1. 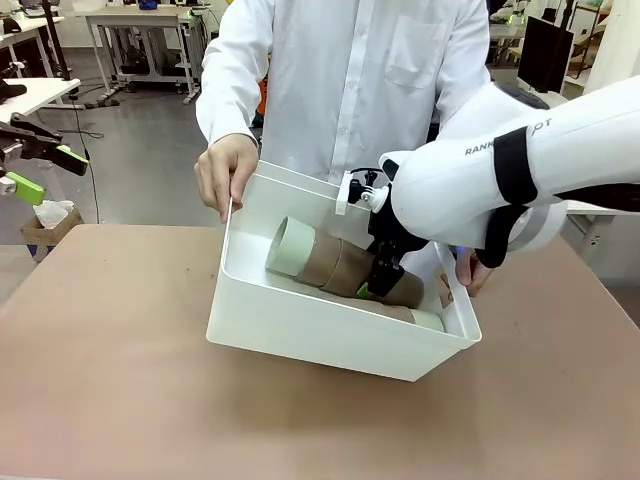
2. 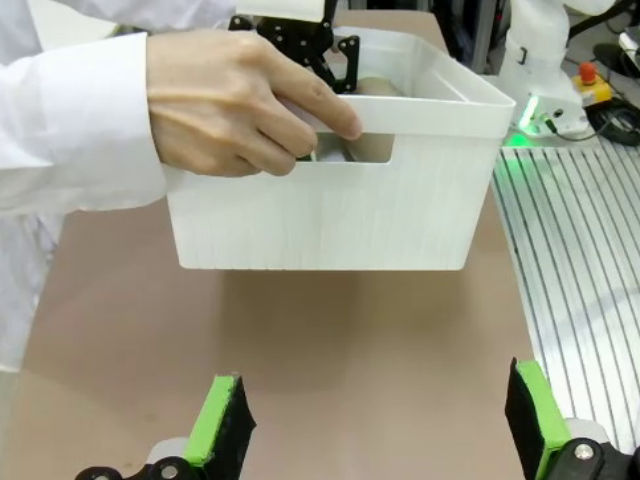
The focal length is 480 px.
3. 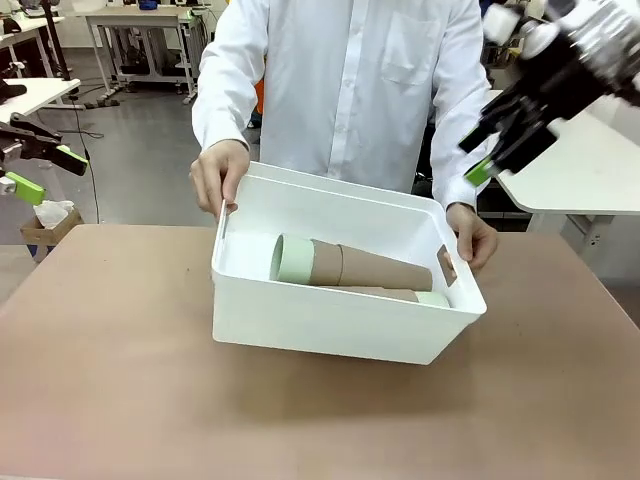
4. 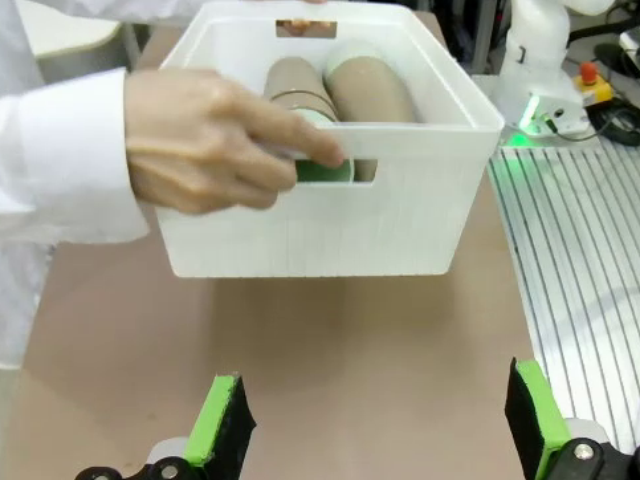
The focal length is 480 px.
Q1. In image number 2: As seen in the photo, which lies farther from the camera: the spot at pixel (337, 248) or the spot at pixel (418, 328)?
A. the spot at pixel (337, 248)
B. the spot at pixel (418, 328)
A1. B

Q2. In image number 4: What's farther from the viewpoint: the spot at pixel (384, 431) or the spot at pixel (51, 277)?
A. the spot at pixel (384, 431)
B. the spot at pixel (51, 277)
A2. B

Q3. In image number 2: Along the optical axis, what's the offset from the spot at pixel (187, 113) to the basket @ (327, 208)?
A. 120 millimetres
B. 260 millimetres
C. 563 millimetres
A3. A

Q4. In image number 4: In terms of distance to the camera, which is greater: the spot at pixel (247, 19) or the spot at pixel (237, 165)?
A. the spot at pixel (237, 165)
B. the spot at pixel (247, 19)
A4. B

